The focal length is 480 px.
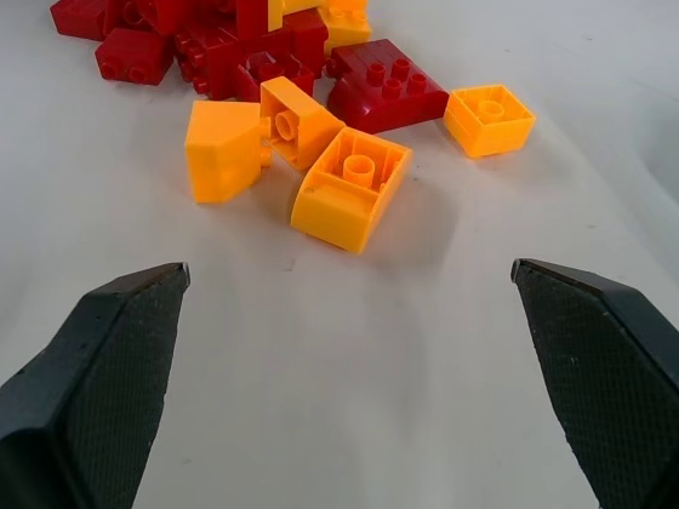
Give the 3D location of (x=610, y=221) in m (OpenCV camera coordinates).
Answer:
(0.122, -0.015, 0.215)

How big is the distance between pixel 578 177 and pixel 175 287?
0.209m

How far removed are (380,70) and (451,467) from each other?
0.604 ft

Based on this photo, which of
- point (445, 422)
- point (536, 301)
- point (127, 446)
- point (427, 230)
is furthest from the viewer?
point (427, 230)

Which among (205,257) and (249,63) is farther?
(249,63)

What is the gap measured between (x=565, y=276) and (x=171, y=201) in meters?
0.153

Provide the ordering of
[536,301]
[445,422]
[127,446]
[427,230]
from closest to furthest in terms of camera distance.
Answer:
[127,446], [536,301], [445,422], [427,230]

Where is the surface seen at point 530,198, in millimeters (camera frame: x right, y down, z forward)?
(87, -26, 219)

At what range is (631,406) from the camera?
0.067m

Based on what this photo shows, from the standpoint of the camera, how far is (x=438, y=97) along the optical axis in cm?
24.2

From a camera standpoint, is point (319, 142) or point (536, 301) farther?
point (319, 142)

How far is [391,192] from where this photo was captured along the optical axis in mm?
189

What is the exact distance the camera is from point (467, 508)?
0.132 m

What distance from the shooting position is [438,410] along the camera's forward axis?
150 millimetres

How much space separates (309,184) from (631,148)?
183 mm

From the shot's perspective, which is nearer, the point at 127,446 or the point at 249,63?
the point at 127,446

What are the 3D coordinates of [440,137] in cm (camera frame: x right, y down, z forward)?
(5.0, -5.8, 23.8)

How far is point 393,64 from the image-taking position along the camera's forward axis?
244 millimetres

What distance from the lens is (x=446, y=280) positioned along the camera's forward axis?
0.183 meters

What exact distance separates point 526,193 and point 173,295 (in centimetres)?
17.8

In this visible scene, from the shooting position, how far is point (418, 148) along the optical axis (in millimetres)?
231

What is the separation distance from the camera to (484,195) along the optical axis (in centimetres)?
21.6

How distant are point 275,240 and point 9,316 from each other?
92 mm
